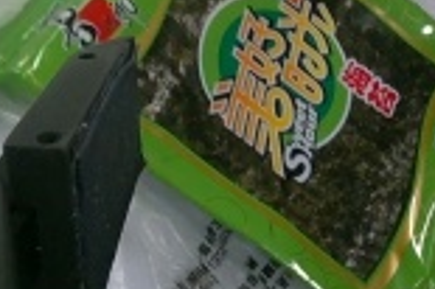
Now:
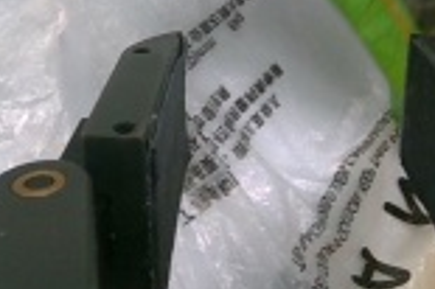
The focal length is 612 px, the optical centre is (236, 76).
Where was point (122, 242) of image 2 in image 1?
on the gripper
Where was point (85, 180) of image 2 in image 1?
on the gripper
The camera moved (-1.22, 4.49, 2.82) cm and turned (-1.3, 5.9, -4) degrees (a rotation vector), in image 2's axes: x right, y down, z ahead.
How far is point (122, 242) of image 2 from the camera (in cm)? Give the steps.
Match in image 1: it moves with the camera, so can't triangulate
Estimated depth ≈ 7.5 cm
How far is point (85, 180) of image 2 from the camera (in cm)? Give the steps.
Match in image 1: it moves with the camera, so can't triangulate
Estimated depth ≈ 7.0 cm
